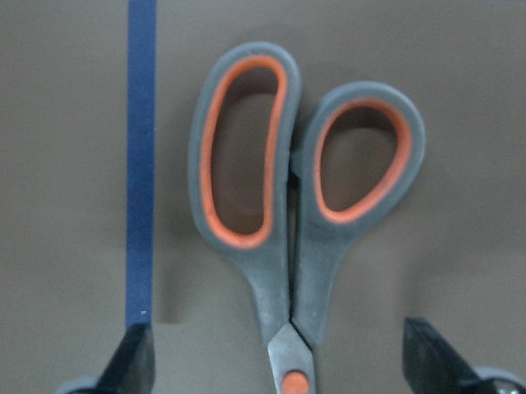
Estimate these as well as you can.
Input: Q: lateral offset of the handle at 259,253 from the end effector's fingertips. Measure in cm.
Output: 0.7 cm left.
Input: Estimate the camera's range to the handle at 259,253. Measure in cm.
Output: Approximately 14.3 cm.
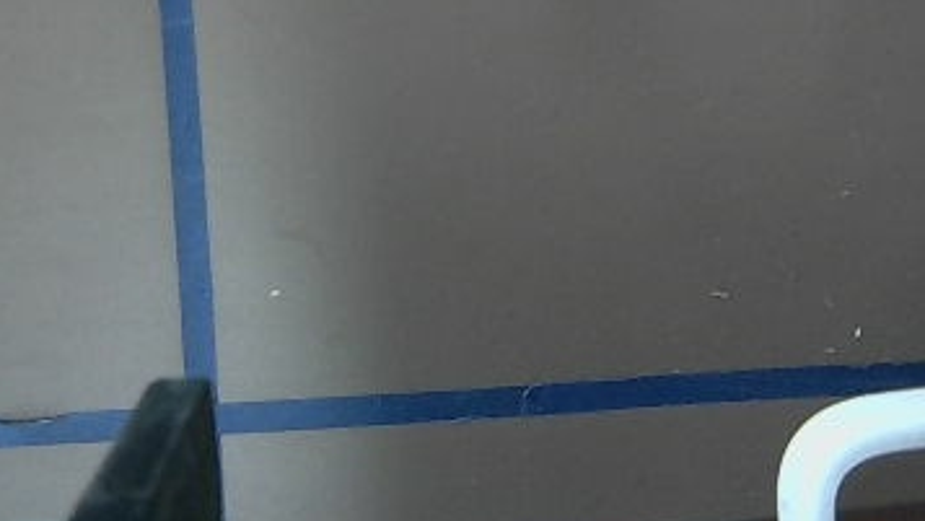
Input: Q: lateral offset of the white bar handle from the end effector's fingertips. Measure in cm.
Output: 6.3 cm right.
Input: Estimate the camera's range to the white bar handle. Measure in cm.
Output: Approximately 22.7 cm.
